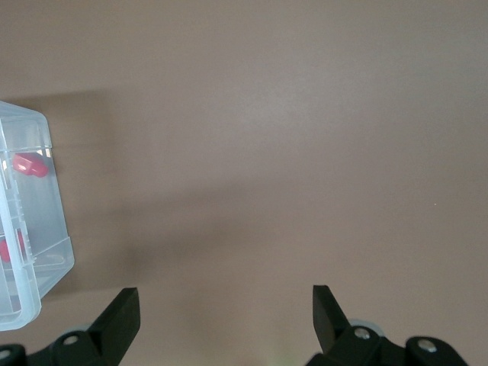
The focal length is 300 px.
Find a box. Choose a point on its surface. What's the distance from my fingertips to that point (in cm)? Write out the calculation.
Where the fingertips would meet: pixel (226, 291), depth ≈ 16.4 cm
Box: pixel (36, 252), depth ≈ 51.3 cm
Ahead = object depth - fingertip depth = 51.3 - 16.4 = 34.9 cm
Right of the fingertips ≈ -35.8 cm
Down from the fingertips ≈ 5.9 cm
Straight-line distance = sqrt(ahead^2 + right^2 + down^2) = sqrt(34.9^2 + (-35.8)^2 + 5.9^2) = 50.3 cm
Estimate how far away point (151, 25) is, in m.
0.56
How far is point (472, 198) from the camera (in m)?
0.61
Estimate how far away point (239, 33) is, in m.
0.56
